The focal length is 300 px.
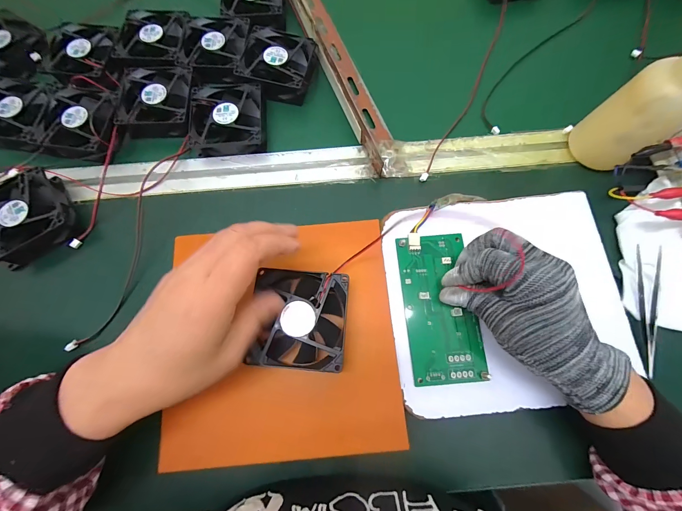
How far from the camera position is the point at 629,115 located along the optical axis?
27.6cm

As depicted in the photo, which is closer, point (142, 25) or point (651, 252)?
point (651, 252)

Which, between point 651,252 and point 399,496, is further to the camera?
point 651,252

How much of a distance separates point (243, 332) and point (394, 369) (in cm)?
13.5

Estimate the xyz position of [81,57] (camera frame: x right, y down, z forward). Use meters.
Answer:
(-0.313, -0.239, 0.361)

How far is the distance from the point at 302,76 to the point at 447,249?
0.26 metres

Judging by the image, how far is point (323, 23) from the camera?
39.4cm

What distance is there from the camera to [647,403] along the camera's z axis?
0.20m

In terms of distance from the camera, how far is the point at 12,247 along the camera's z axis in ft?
0.99

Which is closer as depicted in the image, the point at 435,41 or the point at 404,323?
the point at 404,323

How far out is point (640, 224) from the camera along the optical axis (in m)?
0.30

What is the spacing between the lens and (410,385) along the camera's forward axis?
0.26 meters

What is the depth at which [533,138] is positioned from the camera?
0.34 metres

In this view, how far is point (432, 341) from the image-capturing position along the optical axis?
0.877 ft

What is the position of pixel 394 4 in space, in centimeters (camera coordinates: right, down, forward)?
(8.3, -39.1, 46.5)

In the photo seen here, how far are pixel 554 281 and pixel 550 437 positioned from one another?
0.18 metres

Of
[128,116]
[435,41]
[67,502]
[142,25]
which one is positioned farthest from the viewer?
[435,41]

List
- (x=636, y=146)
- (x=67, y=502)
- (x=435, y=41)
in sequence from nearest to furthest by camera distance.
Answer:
1. (x=67, y=502)
2. (x=636, y=146)
3. (x=435, y=41)

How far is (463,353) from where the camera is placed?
26.4 centimetres

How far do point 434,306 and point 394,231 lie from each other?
0.08 m

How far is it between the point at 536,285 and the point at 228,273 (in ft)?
0.66

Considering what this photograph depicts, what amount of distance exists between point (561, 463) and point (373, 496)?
0.18m

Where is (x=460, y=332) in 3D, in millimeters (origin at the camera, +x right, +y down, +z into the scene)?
(107, 69, 268)
